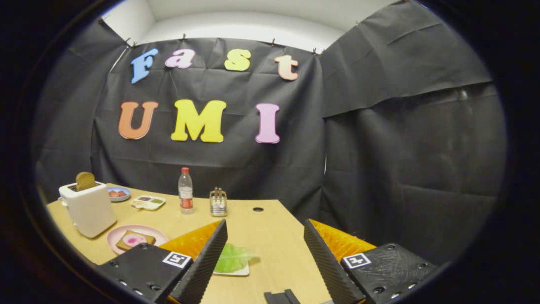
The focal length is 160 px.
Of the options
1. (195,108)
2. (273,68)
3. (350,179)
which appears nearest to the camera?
(350,179)

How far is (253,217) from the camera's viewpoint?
2.090 feet

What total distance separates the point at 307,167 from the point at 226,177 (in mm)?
569

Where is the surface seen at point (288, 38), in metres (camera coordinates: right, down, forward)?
(0.171, -1.237, 1.135)

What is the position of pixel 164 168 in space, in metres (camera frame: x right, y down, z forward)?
(-0.701, 0.129, 0.884)

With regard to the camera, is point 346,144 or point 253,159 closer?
point 346,144

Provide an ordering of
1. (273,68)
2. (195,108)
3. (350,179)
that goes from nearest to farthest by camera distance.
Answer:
1. (350,179)
2. (195,108)
3. (273,68)

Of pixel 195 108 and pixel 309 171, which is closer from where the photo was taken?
pixel 195 108

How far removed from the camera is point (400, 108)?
0.519 m

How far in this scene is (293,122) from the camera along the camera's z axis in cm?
114.3

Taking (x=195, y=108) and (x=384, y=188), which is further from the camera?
(x=195, y=108)

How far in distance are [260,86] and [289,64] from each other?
35.6 cm

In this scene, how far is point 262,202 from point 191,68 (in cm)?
117.2

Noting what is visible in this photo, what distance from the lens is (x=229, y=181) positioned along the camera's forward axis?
3.364ft

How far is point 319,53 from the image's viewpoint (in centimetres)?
120.4

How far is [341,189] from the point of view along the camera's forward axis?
3.055 feet

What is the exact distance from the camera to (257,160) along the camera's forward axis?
42.75 inches

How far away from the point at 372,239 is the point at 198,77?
5.286ft

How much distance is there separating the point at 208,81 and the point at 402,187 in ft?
4.486

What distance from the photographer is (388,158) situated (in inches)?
23.97

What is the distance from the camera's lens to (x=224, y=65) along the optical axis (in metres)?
1.006

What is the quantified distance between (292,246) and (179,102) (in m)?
1.129

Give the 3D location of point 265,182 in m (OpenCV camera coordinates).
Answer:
(-0.034, 0.242, 1.111)
